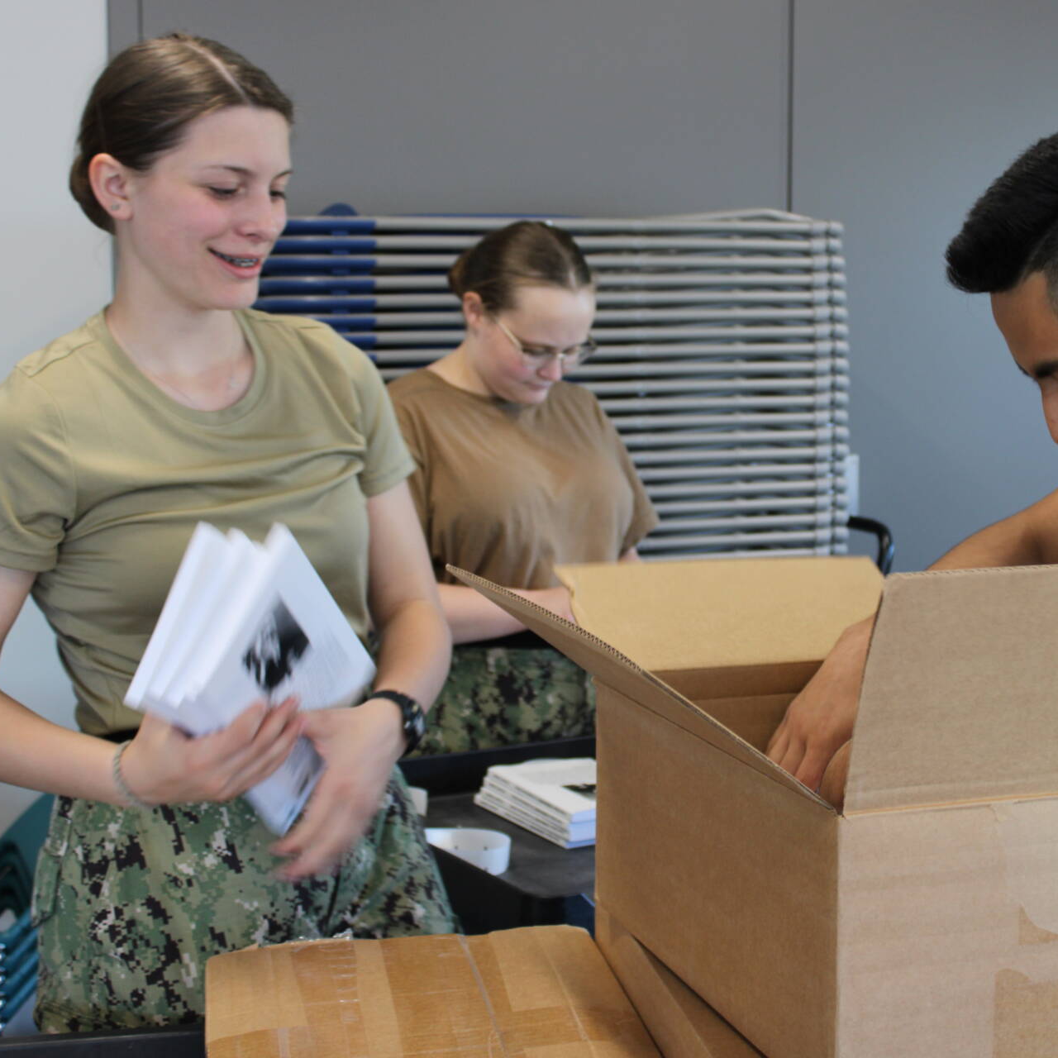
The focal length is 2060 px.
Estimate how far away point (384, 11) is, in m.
3.380
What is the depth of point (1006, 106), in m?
3.959
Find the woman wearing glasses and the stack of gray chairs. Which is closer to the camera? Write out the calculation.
Woman wearing glasses: pixel (517, 483), depth ≈ 294.7 cm
Stack of gray chairs: pixel (657, 360), depth ≈ 350.8 cm
Compare the depths: 294.7 < 350.8
Answer: woman wearing glasses
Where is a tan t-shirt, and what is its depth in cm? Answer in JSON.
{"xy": [164, 478], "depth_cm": 188.5}
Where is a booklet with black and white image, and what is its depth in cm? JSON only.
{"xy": [251, 649], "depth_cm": 166.2}
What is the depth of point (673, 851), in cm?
161.1
